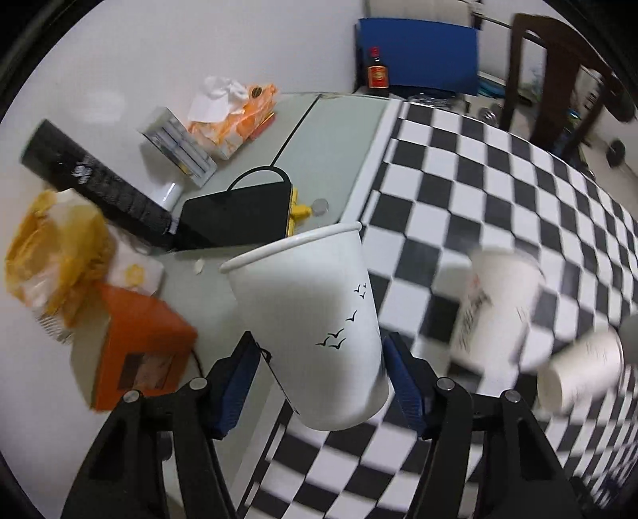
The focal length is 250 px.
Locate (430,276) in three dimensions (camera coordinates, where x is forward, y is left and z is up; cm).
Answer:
(22.8, -11.0, -0.6)

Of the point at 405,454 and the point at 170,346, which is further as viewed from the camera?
the point at 170,346

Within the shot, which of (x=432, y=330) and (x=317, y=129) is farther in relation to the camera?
(x=317, y=129)

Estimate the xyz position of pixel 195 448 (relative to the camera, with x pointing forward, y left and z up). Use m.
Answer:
(0.044, 0.032, -0.046)

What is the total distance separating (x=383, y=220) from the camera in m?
0.257

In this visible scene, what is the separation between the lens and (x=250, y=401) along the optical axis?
23.2 cm

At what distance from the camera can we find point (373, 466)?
181mm

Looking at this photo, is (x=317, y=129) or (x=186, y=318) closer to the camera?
(x=186, y=318)

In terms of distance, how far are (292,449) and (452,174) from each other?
36.4 centimetres

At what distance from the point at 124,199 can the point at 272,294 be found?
0.812ft

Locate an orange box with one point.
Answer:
[136,351]

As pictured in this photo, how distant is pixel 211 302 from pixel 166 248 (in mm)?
112

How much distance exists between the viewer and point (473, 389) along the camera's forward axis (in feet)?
0.604

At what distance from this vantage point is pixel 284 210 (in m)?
0.266

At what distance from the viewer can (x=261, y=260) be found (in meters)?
0.080

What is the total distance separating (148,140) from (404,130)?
0.372 metres

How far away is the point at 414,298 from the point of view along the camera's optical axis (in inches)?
8.91

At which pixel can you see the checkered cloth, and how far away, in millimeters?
(499, 199), 232 millimeters

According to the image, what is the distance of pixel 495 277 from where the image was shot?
159mm
